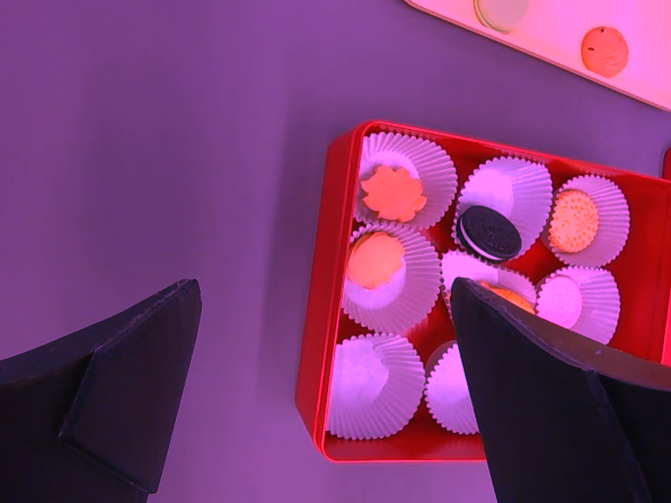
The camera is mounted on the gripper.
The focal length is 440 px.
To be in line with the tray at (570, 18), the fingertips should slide 0.196 metres right.
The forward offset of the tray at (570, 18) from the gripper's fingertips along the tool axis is 0.277 metres.
